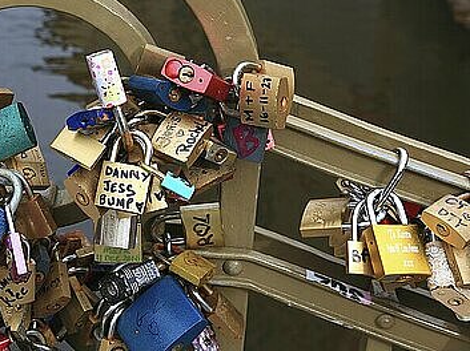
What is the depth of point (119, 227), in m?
1.42
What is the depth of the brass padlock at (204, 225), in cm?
146.7
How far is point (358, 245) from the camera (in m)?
1.43
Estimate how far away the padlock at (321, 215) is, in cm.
146.9
